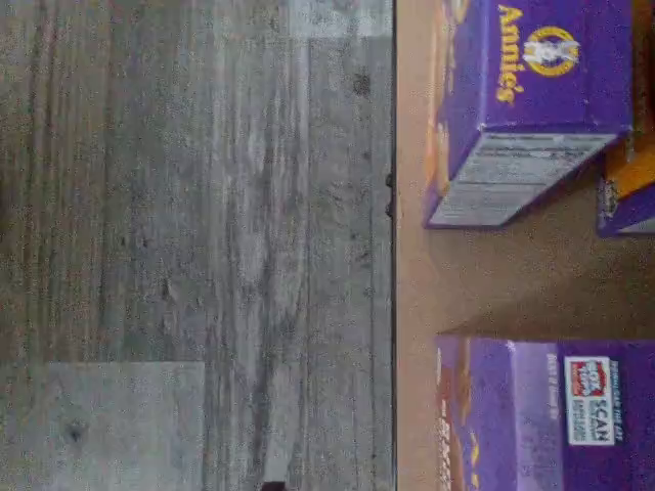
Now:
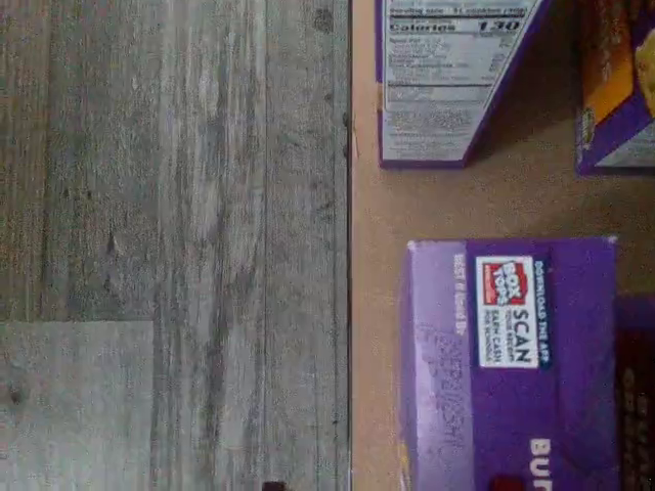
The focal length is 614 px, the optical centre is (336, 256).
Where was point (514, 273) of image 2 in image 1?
[595, 370]
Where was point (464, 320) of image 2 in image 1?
[556, 408]
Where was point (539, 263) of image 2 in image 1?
[615, 363]
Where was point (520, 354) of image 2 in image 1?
[600, 434]
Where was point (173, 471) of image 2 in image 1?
out of view
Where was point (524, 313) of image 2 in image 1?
[603, 402]
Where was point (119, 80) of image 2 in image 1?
[173, 137]
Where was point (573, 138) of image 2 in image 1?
[595, 204]
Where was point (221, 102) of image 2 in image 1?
[267, 160]
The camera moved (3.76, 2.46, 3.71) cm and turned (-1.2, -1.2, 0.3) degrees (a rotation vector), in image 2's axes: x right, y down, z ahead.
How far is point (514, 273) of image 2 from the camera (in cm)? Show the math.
Same point in image 1: (595, 370)
Lens distortion: small
With the camera's turn undone = (595, 370) rotated by (1.2, 1.2, -0.3) degrees = (610, 356)
Shift in x = 610 − 514 = 96 px
Pixels from centre = 610 − 336 = 274 px
Depth = (focal length × move right − pixels from centre × move ahead) / shift = (614 × 3.76 − 274 × 3.71) / 96 = (2308.64 − 1016.54) / 96 = 1292.1 / 96 = 13.5 cm
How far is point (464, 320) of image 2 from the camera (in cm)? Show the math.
Same point in image 1: (556, 408)
Lens distortion: small
With the camera's turn undone = (556, 408) rotated by (1.2, 1.2, -0.3) degrees = (570, 394)
Shift in x = 570 − 464 = 106 px
Pixels from centre = 570 − 336 = 234 px
Depth = (focal length × move right − pixels from centre × move ahead) / shift = (614 × 3.76 − 234 × 3.71) / 106 = (2308.64 − 868.14) / 106 = 1440.5 / 106 = 13.6 cm
